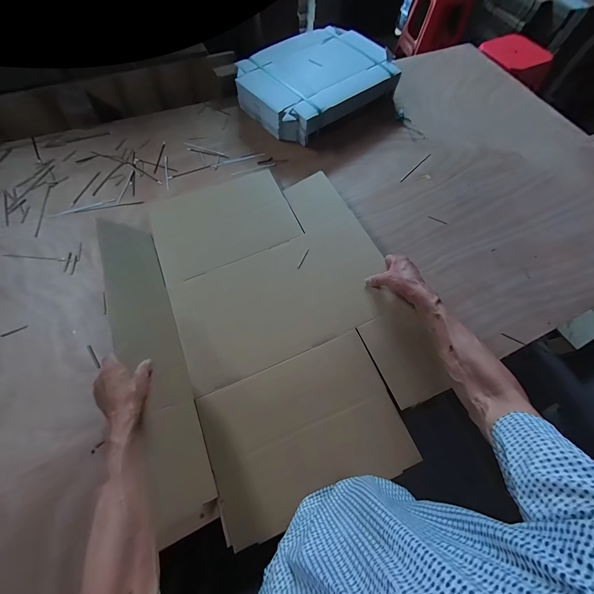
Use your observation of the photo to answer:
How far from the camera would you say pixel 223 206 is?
799 millimetres

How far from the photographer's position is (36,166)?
0.788 meters

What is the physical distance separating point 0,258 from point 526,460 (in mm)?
1096

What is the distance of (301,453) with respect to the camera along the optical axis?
1.779ft

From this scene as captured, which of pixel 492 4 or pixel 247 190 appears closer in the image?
pixel 247 190

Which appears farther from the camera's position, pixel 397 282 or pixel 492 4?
pixel 492 4

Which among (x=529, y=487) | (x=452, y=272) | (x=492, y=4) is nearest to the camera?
(x=529, y=487)

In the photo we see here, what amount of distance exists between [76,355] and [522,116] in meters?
1.630

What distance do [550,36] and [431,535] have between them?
2.173m

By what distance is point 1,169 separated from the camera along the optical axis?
2.536ft

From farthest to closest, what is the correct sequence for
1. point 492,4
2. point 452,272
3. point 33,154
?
point 492,4 > point 33,154 > point 452,272

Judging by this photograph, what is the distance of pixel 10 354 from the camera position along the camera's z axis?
594 mm

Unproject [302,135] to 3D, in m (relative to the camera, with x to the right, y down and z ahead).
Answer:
(0.017, -0.525, 0.861)

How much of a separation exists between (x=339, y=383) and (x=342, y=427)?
0.290 ft

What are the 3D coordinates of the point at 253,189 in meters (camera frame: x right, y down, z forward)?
(-0.133, -0.328, 0.811)

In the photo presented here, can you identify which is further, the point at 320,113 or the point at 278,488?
the point at 320,113

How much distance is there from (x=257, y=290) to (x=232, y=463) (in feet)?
1.172

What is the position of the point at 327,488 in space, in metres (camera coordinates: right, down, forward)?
(0.057, 0.359, 0.499)

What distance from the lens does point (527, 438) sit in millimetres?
295

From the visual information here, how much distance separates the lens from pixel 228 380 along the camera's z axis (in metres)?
0.579

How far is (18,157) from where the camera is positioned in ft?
2.612

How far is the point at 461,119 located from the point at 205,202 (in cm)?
103.2

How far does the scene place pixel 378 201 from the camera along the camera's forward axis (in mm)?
840
